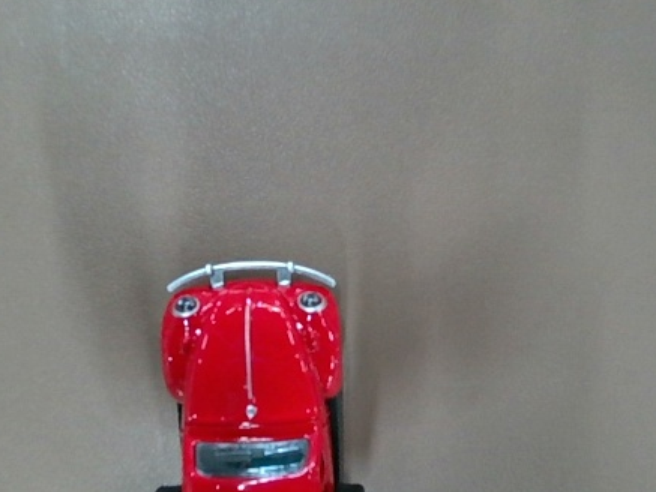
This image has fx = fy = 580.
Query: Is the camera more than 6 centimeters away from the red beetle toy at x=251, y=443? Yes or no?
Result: Yes.
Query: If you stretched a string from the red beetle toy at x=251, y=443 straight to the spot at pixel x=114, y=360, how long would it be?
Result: Around 5.6 centimeters.
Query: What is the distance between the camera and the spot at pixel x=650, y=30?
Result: Around 16.3 centimeters.
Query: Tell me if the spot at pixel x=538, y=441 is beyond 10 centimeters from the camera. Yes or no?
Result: Yes.
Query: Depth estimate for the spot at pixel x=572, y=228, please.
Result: Around 16.7 centimeters.
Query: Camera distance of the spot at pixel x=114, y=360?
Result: Around 16.1 centimeters.
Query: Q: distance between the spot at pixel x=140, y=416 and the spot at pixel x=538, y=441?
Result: Around 11.8 centimeters.
